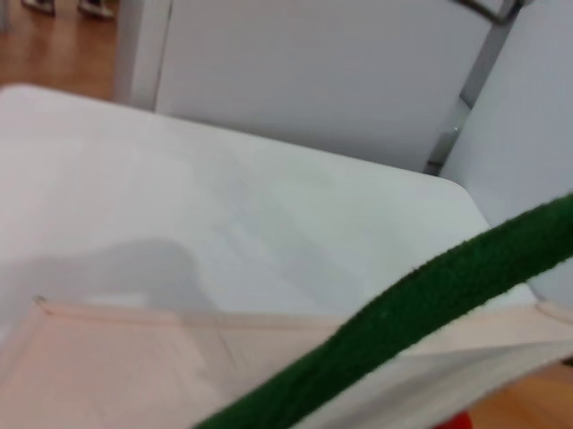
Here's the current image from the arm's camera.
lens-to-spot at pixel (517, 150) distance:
62.1 centimetres.
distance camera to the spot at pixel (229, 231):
47.8 centimetres.
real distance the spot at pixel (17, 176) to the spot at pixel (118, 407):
25.3 centimetres.
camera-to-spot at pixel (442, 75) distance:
67.8 centimetres.
